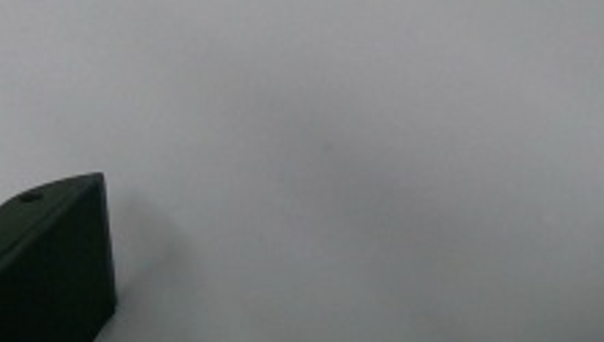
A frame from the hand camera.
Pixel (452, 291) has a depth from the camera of 9.6 centimetres.
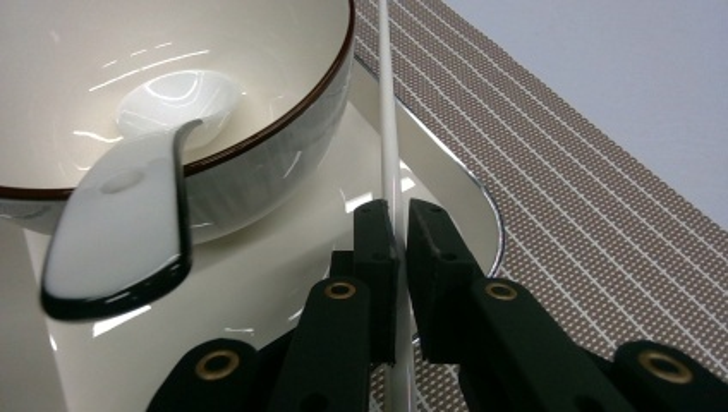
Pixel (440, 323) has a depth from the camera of 7.7 centimetres.
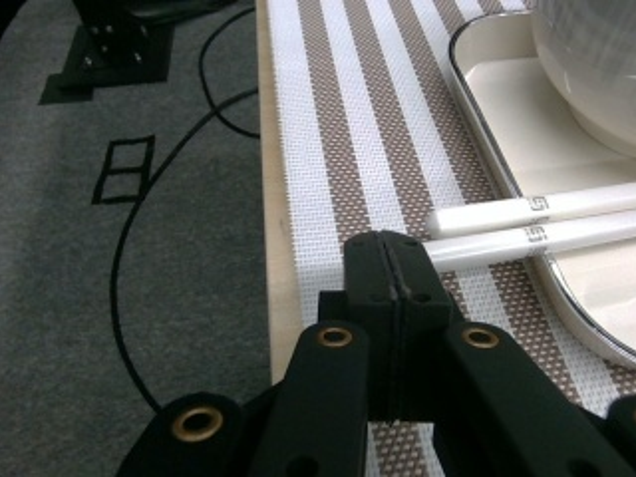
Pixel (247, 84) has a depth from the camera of 122.9 centimetres.
